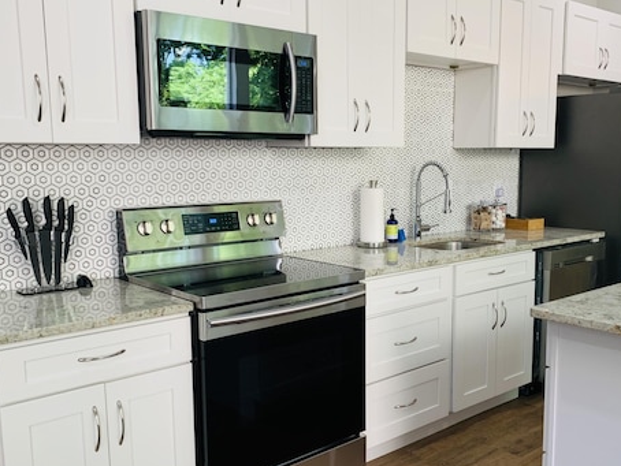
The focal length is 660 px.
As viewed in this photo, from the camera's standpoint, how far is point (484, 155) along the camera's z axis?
4.12 metres

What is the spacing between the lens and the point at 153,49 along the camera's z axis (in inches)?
92.3

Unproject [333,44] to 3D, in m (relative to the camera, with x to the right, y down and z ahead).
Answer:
(0.10, -0.81, 2.88)

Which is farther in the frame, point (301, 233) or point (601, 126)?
point (601, 126)

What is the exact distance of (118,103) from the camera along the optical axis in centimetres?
233

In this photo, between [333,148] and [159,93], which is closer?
[159,93]

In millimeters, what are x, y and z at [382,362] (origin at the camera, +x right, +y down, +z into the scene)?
(311, 562, 2828)

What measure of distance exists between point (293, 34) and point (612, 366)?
174cm

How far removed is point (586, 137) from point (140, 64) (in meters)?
2.80

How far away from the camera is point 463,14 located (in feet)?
11.2

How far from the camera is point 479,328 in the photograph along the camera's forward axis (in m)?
3.27

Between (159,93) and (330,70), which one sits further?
(330,70)

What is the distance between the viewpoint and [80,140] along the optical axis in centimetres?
226

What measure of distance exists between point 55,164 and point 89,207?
20 centimetres

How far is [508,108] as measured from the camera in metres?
3.71

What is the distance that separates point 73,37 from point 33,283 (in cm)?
88

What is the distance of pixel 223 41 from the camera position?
2.50 metres

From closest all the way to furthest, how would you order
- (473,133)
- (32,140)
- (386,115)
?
(32,140) → (386,115) → (473,133)

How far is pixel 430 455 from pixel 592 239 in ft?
5.75

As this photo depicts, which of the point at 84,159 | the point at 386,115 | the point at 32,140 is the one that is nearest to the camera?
the point at 32,140

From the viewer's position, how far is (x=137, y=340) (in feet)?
6.88

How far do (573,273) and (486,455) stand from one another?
4.37 ft

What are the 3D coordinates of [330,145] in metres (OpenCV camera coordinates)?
(0.09, -0.38, 2.92)
